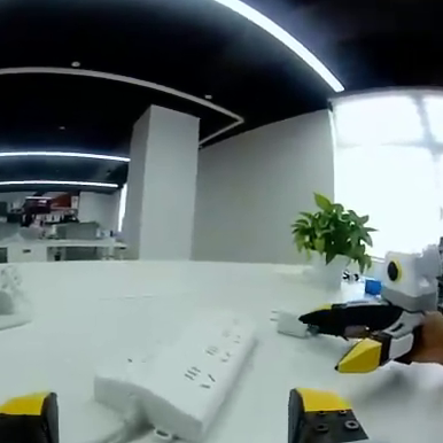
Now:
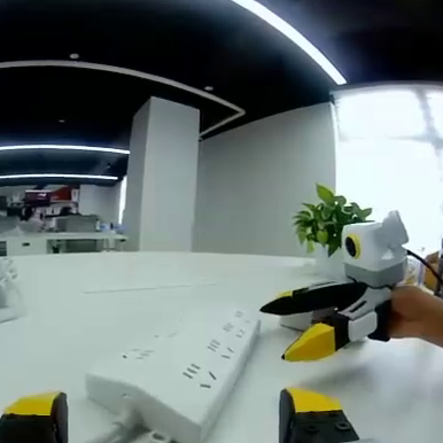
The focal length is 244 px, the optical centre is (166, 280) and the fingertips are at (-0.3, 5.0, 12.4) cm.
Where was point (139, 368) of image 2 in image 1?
[143, 371]
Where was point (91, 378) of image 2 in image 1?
[99, 379]
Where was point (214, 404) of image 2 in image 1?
[213, 403]
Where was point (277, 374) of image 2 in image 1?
[272, 377]
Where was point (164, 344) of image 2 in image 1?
[166, 349]
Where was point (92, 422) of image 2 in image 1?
[98, 420]
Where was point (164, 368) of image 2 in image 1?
[167, 371]
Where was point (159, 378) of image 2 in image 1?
[162, 380]
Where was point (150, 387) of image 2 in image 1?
[155, 387]
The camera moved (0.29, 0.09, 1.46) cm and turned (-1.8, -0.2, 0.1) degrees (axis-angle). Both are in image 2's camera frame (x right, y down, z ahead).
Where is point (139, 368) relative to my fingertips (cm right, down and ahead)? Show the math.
In image 1: (143, 371)
Lens distortion: small
Corrected for the turn = (143, 371) rotated by (1.8, 0.2, -0.1) degrees = (144, 362)
Parallax in y = 362 − 368 = -6 px, too small to triangulate
Depth ≈ 15.5 cm
Right of the camera ≈ -1.8 cm
Down from the camera ≈ 5.9 cm
From the fingertips = (right, down, depth) − fingertips = (-1.8, 5.9, 15.5) − (-0.3, 5.0, 12.4) = (-1.5, 0.9, 3.1) cm
Would the fingertips close on that exact spot? no
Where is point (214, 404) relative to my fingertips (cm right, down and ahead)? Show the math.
In image 1: (213, 403)
Lens distortion: too large to triangulate
Depth ≈ 13.3 cm
Right of the camera ≈ 2.9 cm
Down from the camera ≈ 7.5 cm
From the fingertips = (right, down, depth) − fingertips = (2.9, 7.5, 13.3) − (-0.3, 5.0, 12.4) = (3.2, 2.5, 0.9) cm
Would the fingertips close on that exact spot? no
